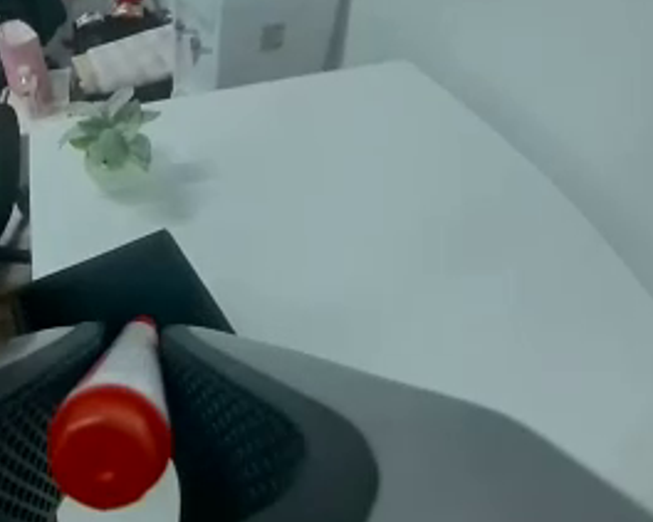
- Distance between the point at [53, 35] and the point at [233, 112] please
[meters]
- approximately 1.30 meters
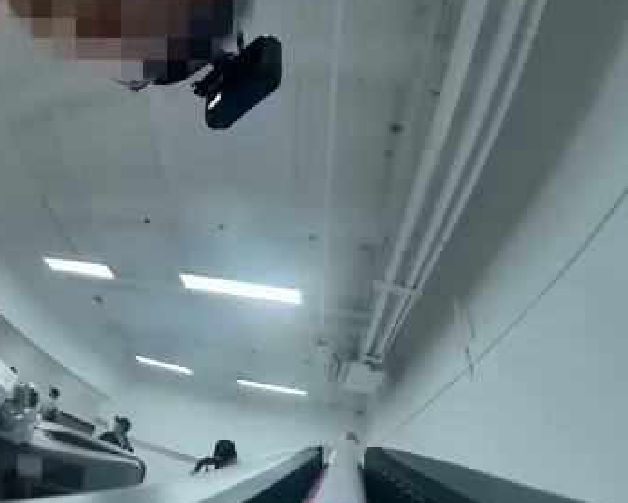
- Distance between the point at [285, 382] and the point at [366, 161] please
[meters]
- approximately 4.19 meters
